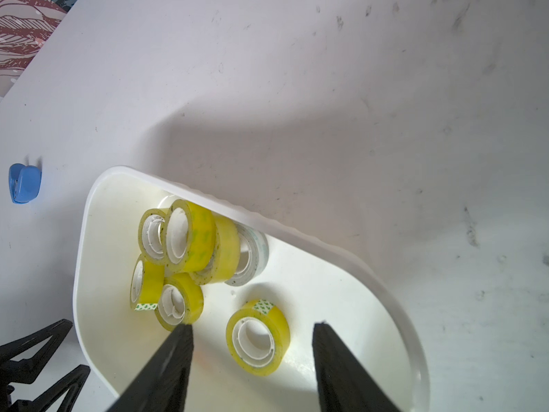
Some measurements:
Q: How wide do my fingers need to spread to hold the roll at pixel (x=257, y=326)? (Unit: inches)
A: 2.1 in
